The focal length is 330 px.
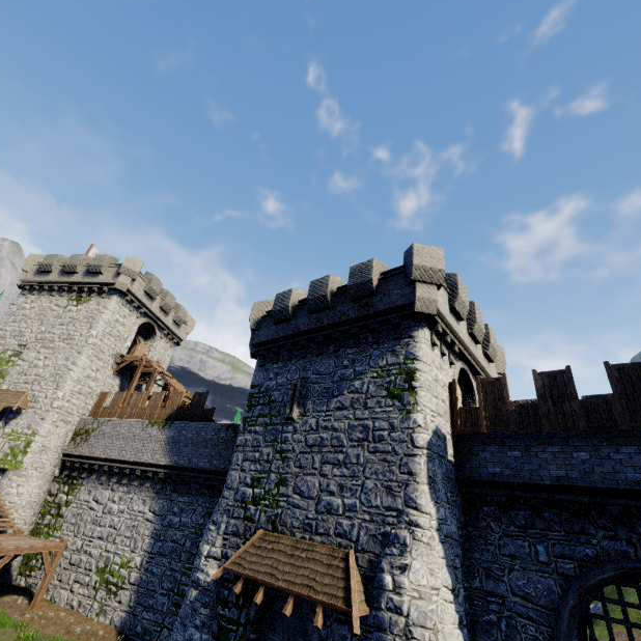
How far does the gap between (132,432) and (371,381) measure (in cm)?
1783

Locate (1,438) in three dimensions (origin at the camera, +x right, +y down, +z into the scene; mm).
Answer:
(-21315, 7909, 22492)

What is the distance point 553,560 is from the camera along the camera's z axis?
395 inches

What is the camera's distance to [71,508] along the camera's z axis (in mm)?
21580

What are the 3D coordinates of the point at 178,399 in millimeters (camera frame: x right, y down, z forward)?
(-9702, 5487, 22963)

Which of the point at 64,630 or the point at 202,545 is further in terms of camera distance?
the point at 64,630

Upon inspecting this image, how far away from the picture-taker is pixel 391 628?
28.4 ft

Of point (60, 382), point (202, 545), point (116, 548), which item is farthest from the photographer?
point (60, 382)

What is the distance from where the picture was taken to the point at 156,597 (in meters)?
16.5

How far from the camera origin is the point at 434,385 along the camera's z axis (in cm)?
1258

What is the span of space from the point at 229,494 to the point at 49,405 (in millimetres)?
16950

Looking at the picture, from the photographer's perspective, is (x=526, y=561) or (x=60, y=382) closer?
(x=526, y=561)

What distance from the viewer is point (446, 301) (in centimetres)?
1465

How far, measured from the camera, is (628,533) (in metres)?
9.24

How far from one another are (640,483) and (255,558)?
1234cm

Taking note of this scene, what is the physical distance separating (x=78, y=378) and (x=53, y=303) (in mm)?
8238

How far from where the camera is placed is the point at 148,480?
20.1 metres

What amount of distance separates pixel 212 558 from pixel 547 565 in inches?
481

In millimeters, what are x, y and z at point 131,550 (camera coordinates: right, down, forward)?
(-10361, 12634, 18396)

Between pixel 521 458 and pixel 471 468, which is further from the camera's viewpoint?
pixel 471 468

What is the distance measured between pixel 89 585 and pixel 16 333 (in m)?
20.1

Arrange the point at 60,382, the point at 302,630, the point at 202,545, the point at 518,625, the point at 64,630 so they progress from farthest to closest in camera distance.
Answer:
the point at 60,382, the point at 64,630, the point at 202,545, the point at 302,630, the point at 518,625

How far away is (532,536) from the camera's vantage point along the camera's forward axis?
34.7 ft
